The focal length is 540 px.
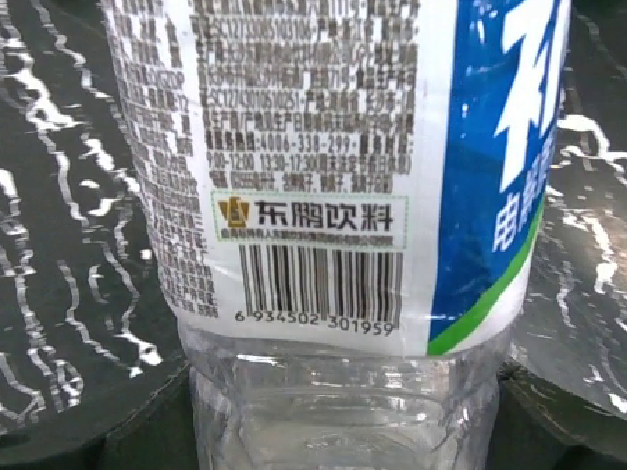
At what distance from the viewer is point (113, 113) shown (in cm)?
41.2

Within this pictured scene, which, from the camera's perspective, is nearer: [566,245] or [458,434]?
[458,434]

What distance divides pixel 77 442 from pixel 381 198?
0.053m

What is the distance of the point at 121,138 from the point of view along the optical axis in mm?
406

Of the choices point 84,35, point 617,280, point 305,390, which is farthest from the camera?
point 84,35

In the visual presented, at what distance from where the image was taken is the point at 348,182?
0.218 ft

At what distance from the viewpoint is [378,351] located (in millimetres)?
78

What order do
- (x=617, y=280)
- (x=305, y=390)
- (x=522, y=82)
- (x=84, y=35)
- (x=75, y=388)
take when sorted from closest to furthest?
1. (x=522, y=82)
2. (x=305, y=390)
3. (x=617, y=280)
4. (x=75, y=388)
5. (x=84, y=35)

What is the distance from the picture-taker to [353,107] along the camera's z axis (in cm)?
6.2

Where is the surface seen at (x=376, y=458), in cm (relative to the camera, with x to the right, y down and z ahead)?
(1.1, 3.9, 9.1)

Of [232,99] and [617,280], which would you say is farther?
[617,280]

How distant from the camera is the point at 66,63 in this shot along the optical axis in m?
0.426

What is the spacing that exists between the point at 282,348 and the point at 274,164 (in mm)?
30

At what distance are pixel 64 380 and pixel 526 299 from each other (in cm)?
31.3

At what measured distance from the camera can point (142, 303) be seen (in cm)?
37.5

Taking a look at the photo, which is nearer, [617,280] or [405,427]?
[405,427]

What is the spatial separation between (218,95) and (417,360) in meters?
0.046

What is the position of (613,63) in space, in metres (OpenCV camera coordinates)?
(0.214, -0.122, 0.378)

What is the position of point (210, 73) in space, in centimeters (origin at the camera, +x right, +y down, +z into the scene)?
(-1.1, -1.8, 6.3)

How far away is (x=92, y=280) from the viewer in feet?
1.256

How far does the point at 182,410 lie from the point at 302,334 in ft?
0.134

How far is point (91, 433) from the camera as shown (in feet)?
0.259
